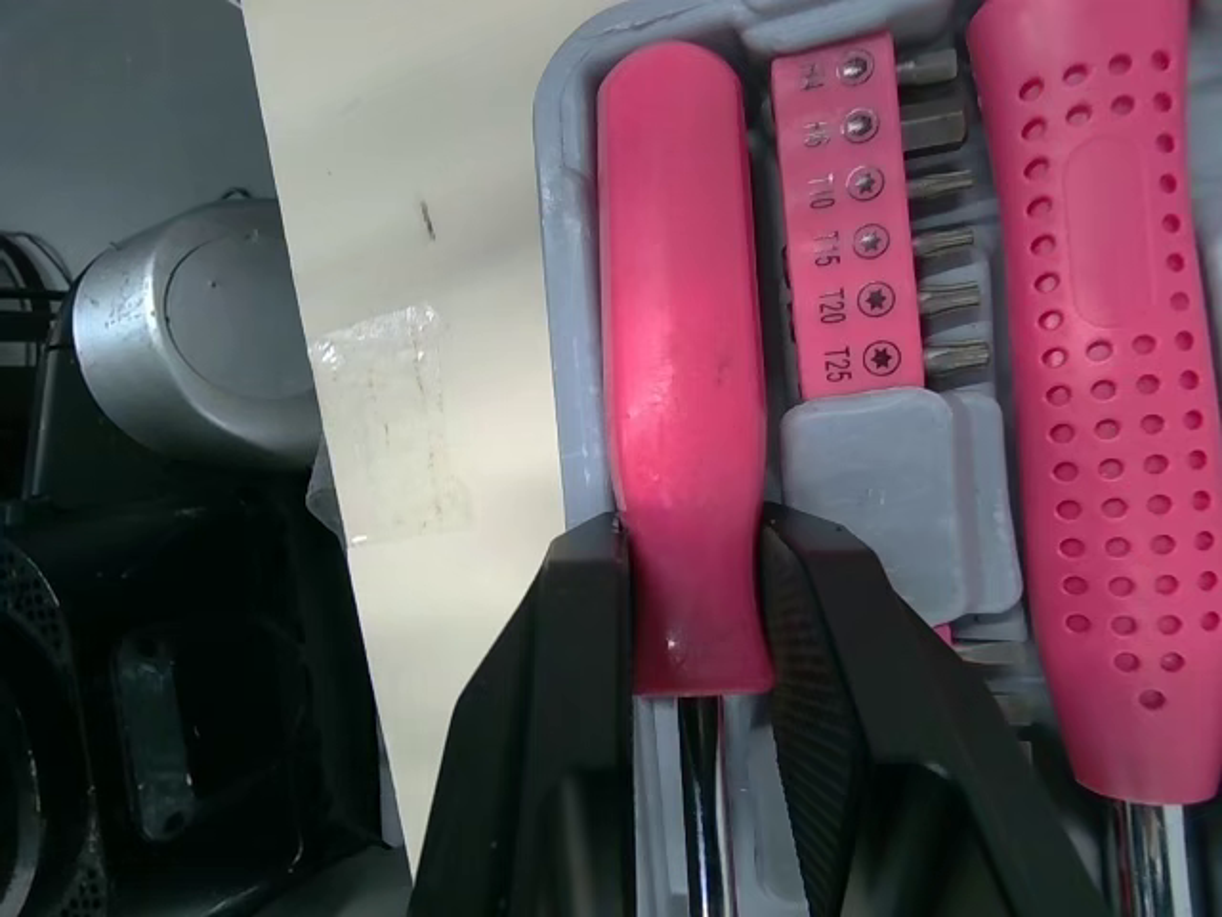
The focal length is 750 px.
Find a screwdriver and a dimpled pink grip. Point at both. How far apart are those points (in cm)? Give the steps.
Screwdriver: at (680, 342), depth ≈ 9.1 cm
Dimpled pink grip: at (1096, 381), depth ≈ 8.8 cm
Offset in the image plane ≈ 4.9 cm
Depth offset = 9.1 − 8.8 = 0.3 cm
Straight-line distance = √(offset in the image plane² + depth offset²) = √(4.9² + 0.3²) = 4.9 cm
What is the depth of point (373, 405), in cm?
14.7
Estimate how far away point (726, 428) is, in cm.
9.1
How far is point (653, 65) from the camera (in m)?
0.095
